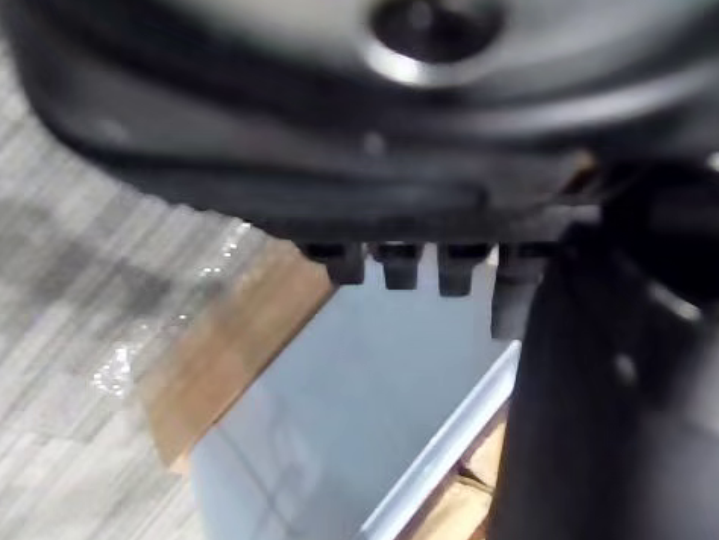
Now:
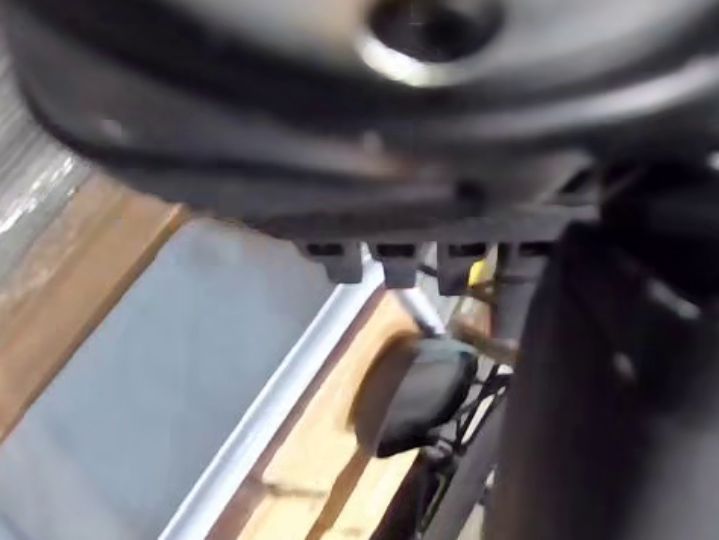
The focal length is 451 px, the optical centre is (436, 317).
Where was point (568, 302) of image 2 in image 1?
on the gripper
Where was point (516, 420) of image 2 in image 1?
on the gripper
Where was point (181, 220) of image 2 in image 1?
hidden
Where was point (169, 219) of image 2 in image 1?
hidden
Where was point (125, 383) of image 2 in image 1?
[345, 364]
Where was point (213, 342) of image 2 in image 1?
[425, 339]
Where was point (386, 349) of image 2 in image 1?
hidden
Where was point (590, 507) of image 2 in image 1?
on the gripper
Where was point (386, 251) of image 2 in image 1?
on the gripper
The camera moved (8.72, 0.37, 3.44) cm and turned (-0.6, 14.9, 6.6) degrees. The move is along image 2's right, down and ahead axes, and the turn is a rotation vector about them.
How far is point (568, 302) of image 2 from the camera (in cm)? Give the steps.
Same point in image 1: it moves with the camera, so can't triangulate
Depth ≈ 5.1 cm
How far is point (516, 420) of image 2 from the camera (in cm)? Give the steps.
Same point in image 1: it moves with the camera, so can't triangulate
Depth ≈ 6.1 cm
